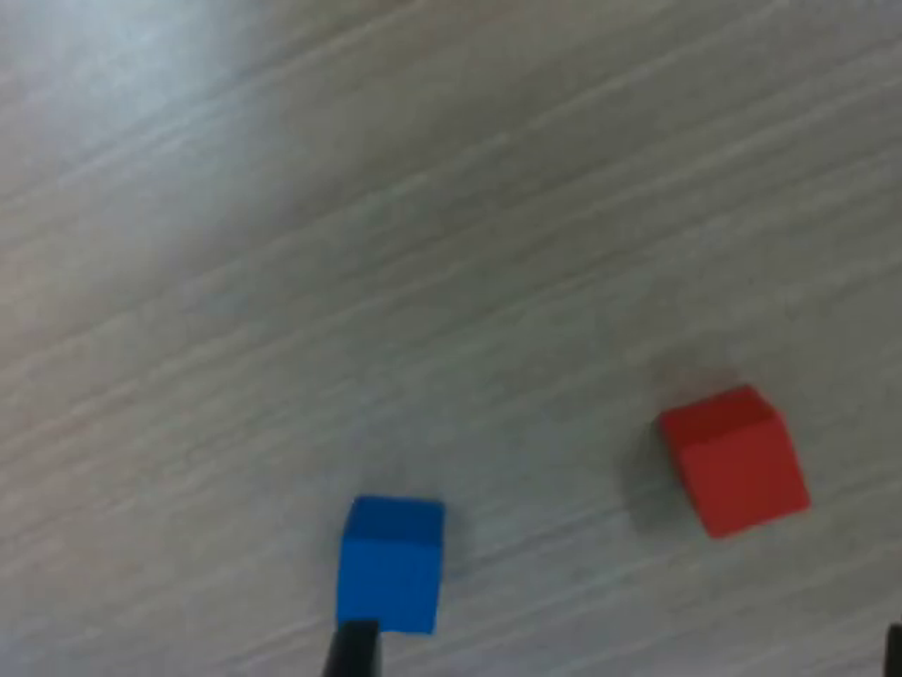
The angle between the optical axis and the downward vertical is 15 deg.
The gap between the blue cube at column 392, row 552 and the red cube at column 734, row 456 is 6cm.
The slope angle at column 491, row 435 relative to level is 0 deg.
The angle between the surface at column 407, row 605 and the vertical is 85 deg.
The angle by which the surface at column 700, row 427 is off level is 90 deg.
